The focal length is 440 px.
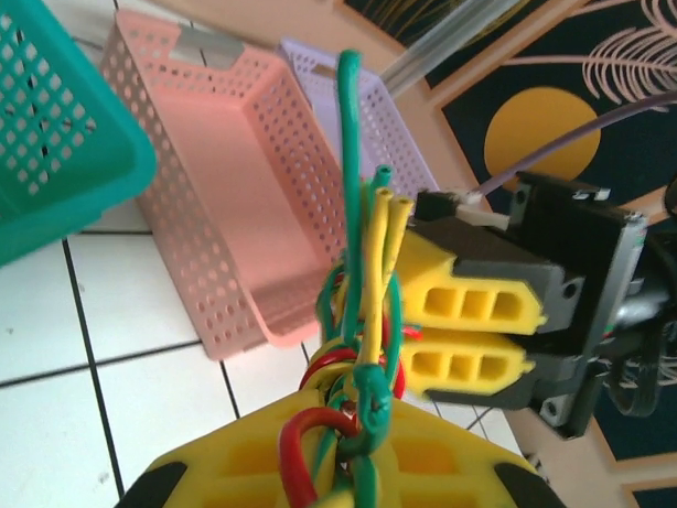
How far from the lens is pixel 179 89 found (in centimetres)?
44.6

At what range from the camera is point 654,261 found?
0.590 feet

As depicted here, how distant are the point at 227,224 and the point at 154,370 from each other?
0.165 m

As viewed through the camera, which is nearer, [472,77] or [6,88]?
[6,88]

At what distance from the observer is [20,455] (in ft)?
0.789

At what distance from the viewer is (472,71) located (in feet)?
2.593

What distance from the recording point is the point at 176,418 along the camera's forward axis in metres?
0.315

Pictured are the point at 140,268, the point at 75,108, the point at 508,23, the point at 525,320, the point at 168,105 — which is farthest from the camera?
the point at 508,23

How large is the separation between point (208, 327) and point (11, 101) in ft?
0.657

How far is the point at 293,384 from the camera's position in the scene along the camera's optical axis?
410 mm

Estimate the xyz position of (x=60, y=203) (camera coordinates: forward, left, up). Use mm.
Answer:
(209, 136, 25)

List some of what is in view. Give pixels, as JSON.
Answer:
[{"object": "cables", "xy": [363, 307]}]

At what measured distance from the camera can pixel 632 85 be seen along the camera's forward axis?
64.9 centimetres

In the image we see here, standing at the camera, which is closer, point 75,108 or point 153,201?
point 75,108

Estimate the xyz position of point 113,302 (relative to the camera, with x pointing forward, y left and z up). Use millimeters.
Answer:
(316, 166, -36)

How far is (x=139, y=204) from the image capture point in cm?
36.5

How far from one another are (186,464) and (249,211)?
16.34 inches

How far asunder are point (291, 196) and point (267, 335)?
24.8 centimetres
